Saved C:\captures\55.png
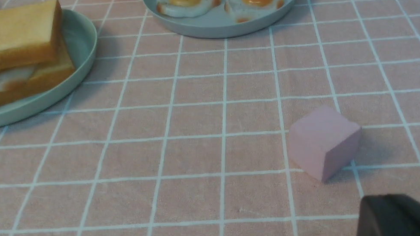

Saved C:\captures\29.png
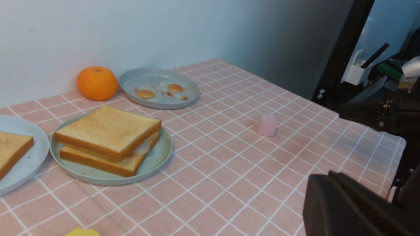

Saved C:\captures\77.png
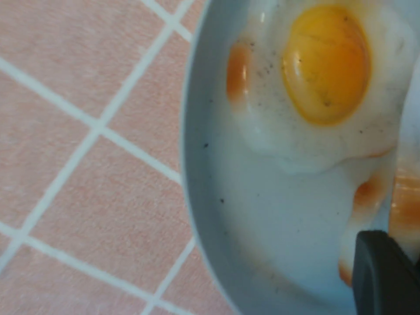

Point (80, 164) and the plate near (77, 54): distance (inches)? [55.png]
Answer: 6 in
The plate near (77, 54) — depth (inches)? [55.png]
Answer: 16 in
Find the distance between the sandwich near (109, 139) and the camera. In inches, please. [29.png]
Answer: 17 in
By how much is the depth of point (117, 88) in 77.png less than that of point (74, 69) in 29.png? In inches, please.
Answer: 19 in
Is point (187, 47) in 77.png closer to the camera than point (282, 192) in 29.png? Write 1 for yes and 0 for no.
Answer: 1
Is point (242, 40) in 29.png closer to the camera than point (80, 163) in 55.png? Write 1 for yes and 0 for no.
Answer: 0
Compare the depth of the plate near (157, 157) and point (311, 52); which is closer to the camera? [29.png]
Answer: The plate near (157, 157)
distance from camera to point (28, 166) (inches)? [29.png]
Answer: 16 in
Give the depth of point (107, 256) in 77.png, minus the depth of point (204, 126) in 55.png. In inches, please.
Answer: -8 in
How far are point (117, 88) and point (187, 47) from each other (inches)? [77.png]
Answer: 1 in
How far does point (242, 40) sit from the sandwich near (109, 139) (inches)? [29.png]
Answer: 29 in
